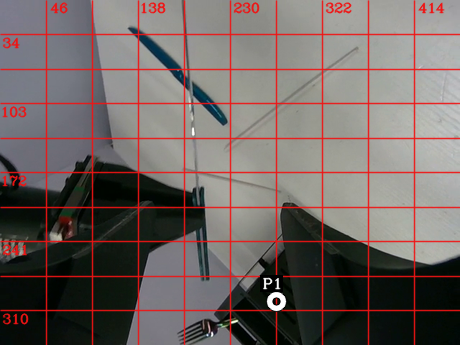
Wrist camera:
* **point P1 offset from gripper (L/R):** 6.3 centimeters right
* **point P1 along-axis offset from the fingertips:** 1.4 centimeters
